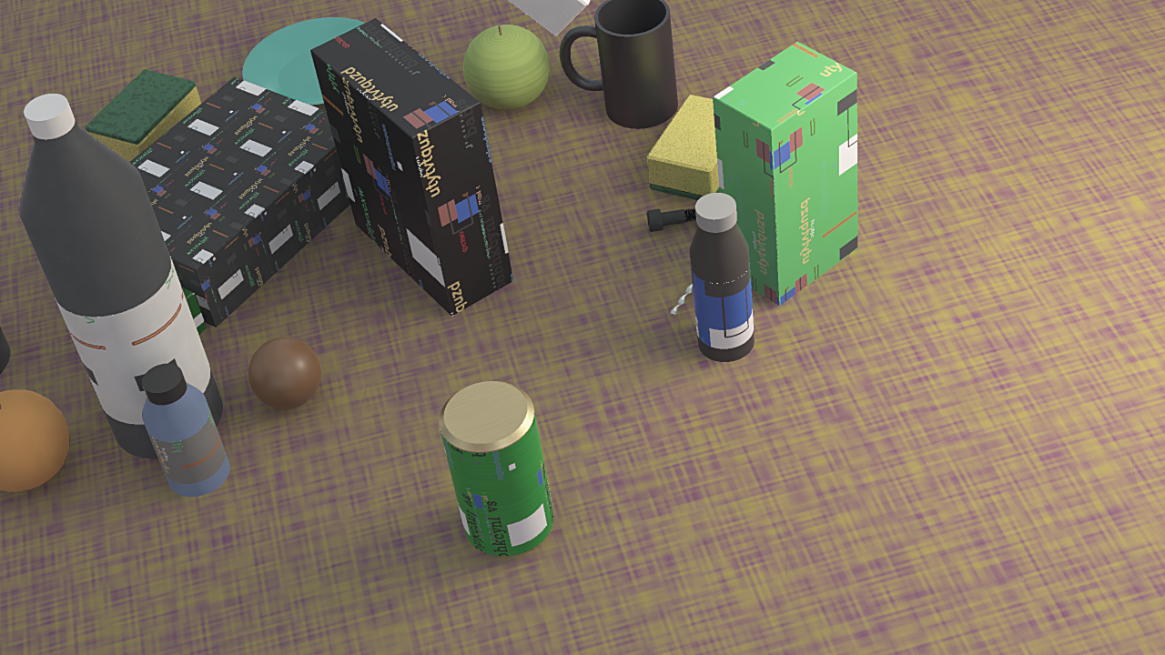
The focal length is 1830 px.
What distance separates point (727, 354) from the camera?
1425 millimetres

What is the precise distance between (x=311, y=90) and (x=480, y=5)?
199 mm

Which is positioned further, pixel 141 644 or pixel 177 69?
pixel 177 69

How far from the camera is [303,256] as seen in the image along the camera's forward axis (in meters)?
1.576

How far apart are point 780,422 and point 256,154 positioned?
0.522m

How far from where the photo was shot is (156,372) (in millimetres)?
1340

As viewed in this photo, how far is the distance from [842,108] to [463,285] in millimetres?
337

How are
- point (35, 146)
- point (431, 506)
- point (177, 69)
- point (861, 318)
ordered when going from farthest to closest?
1. point (177, 69)
2. point (861, 318)
3. point (431, 506)
4. point (35, 146)

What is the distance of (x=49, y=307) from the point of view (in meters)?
1.564

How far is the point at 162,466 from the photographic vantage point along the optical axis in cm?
138.1

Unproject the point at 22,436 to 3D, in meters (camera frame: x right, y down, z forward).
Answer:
(-0.419, 0.081, 1.368)

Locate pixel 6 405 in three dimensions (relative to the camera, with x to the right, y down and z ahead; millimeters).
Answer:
(-434, 59, 1380)

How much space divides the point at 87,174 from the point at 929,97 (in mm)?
760

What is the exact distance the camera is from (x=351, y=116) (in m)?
1.463

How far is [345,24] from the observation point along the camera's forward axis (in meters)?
1.790

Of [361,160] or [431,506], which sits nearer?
[431,506]

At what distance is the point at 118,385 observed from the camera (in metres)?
1.367
